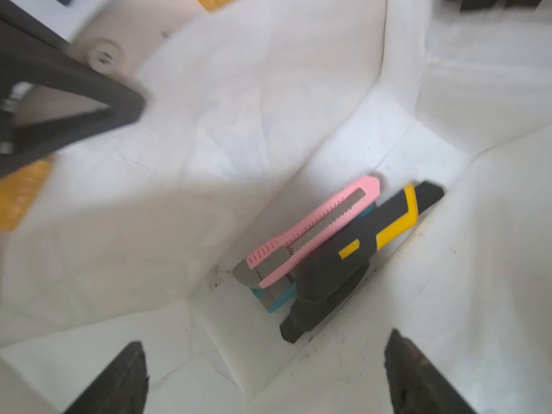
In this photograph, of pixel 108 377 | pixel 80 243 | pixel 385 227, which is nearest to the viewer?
pixel 108 377

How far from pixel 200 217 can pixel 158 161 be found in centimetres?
8.1

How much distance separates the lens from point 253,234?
345mm

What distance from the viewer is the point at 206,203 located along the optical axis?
273 mm

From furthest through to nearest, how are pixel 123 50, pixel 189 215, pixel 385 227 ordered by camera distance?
pixel 385 227 > pixel 189 215 > pixel 123 50

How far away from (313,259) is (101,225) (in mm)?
188

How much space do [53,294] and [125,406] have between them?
156 millimetres

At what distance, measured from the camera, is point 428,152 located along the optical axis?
1.039 ft

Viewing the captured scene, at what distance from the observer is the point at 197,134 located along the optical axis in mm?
214

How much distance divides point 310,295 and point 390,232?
0.297 feet

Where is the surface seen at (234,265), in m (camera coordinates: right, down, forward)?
(-0.043, 0.055, 0.348)

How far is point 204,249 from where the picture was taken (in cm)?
31.7

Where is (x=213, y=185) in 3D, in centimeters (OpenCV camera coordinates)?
(-5.0, -1.7, 26.1)

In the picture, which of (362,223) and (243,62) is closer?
(243,62)

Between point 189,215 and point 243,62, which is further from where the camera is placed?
point 189,215

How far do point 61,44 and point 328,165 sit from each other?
0.817 feet

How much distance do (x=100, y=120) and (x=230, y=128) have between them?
0.094 meters

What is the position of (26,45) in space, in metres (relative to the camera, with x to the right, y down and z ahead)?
(-0.091, -0.055, 0.112)

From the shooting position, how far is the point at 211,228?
30.3 centimetres

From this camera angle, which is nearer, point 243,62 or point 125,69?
point 125,69

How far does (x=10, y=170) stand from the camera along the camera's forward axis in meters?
0.134

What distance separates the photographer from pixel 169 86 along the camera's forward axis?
0.174 metres

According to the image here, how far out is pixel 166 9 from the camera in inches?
5.74
